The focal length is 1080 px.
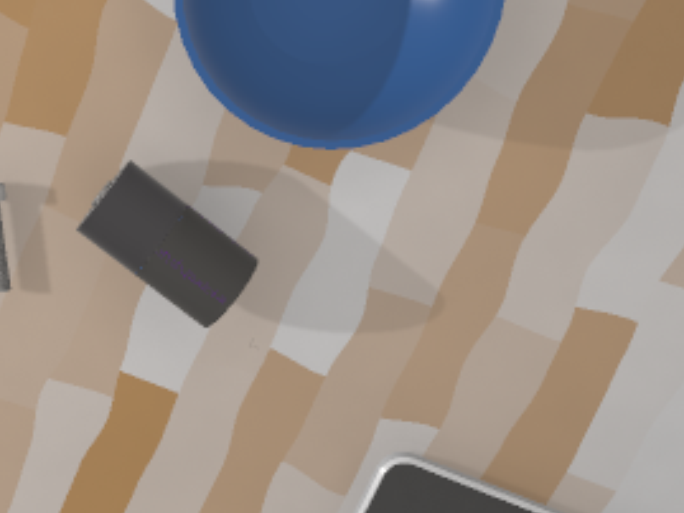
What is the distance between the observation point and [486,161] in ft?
1.38

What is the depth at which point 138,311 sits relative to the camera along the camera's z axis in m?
0.42

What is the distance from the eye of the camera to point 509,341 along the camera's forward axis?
1.444ft

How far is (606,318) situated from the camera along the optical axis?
1.446 feet

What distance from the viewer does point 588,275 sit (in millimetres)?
436

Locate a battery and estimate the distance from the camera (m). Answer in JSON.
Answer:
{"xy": [169, 245], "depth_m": 0.384}

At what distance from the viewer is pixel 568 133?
1.378 feet

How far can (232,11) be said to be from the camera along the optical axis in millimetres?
388

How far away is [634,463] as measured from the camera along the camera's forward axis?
0.46 meters
